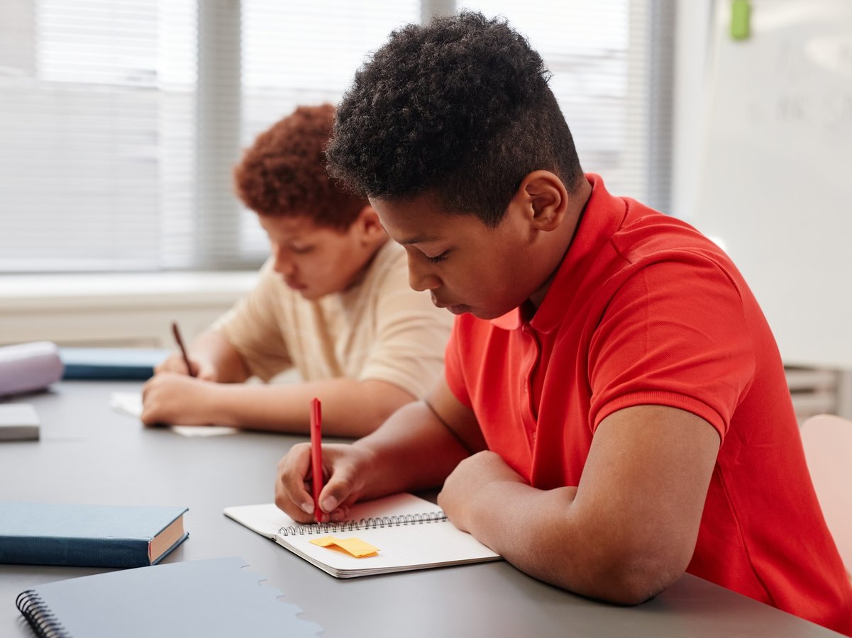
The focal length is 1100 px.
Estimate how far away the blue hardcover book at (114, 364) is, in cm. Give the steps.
Opposite edges: (59, 353), (168, 355)
Actual size ≈ 20.0 cm
Size in the image = √((168 - 59)² + (355 - 353)²) = 109 px
Distance from the camera = focal length · actual size / size in the image = 1100 · 20.0 / 109 = 201.8 cm
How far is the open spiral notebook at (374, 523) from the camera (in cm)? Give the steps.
Opposite edges: (225, 509), (498, 558)
Actual size ≈ 26.4 cm
Size in the image = √((498 - 225)² + (558 - 509)²) = 277 px
Distance from the camera = focal length · actual size / size in the image = 1100 · 26.4 / 277 = 104.8 cm
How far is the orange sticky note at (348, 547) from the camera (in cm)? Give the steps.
Opposite edges: (321, 537), (377, 554)
Actual size ≈ 5.3 cm
Size in the image = √((377 - 321)² + (554 - 537)²) = 59 px
Distance from the camera = focal length · actual size / size in the image = 1100 · 5.3 / 59 = 98.8 cm
